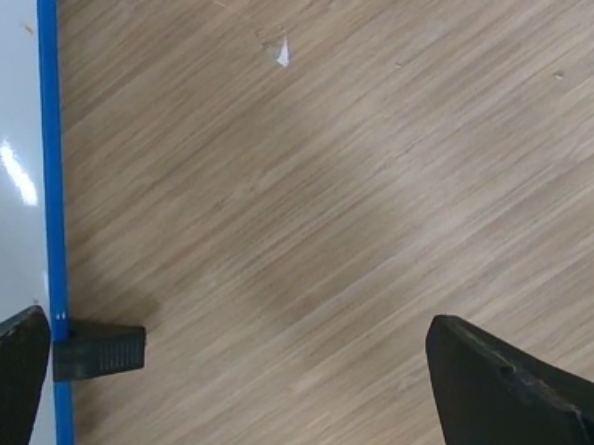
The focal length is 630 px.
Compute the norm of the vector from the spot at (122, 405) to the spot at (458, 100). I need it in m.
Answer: 0.164 m
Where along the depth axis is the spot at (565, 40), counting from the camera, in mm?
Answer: 217 mm
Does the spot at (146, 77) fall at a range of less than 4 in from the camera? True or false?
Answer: False
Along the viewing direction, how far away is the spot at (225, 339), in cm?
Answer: 22.9 cm
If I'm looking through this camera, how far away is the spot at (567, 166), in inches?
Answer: 8.7 in
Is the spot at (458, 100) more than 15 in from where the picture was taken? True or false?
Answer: False
